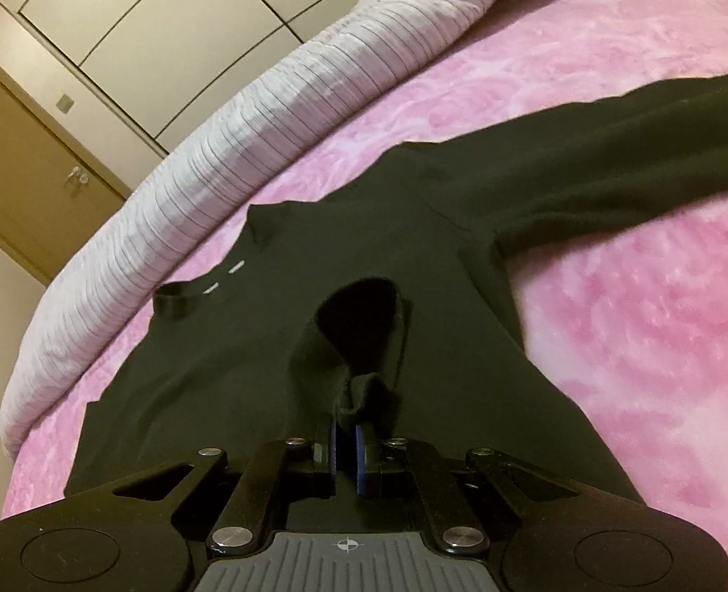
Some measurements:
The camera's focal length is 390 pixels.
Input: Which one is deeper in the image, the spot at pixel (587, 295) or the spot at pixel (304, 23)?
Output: The spot at pixel (304, 23)
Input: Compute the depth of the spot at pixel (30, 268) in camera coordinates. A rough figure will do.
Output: 68 in
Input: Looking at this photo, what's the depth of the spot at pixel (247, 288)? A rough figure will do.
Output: 13 in
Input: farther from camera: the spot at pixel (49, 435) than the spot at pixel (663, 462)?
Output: Yes
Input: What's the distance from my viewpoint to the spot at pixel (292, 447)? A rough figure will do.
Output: 4 in
